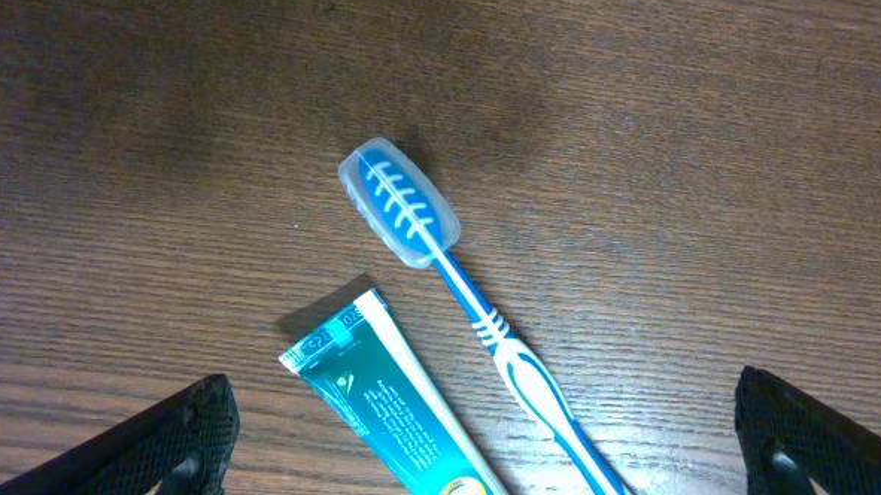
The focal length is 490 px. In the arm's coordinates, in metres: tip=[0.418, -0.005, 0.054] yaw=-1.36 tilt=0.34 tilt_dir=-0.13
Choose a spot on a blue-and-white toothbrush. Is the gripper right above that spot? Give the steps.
Blue-and-white toothbrush: pixel (401, 205)
Spot straight below the gripper: (446, 313)
Error right in the picture ~ -0.013 m
Error up in the picture ~ 0.035 m
Picture right, in the arm's axes = (cos(yaw), sin(yaw)) = (cos(-1.36), sin(-1.36)) = (0.209, -0.978)
Picture up, in the arm's axes = (-sin(yaw), cos(yaw)) = (0.978, 0.209)
Move = error right * picture right + error up * picture up = -0.013 * (0.209, -0.978) + 0.035 * (0.978, 0.209) = (0.032, 0.020) m
Goal = tip + move = (0.418, -0.005) + (0.032, 0.020) = (0.450, 0.015) m
Length of the move = sqrt(0.032**2 + 0.020**2) = 0.038 m
Lined up (within 0.02 m)? 0.038 >= 0.02, so no
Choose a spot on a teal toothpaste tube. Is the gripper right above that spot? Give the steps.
Teal toothpaste tube: pixel (355, 361)
Spot straight below the gripper: (446, 313)
Error right in the picture ~ -0.028 m
Error up in the picture ~ -0.012 m
Picture right, in the arm's axes = (cos(yaw), sin(yaw)) = (cos(-1.36), sin(-1.36)) = (0.209, -0.978)
Picture up, in the arm's axes = (-sin(yaw), cos(yaw)) = (0.978, 0.209)
Move = error right * picture right + error up * picture up = -0.028 * (0.209, -0.978) + (-0.012) * (0.978, 0.209) = (-0.018, 0.025) m
Goal = tip + move = (0.418, -0.005) + (-0.018, 0.025) = (0.400, 0.020) m
Length of the move = sqrt((-0.018)**2 + 0.025**2) = 0.031 m
Lined up (within 0.02 m)? 0.031 >= 0.02, so no
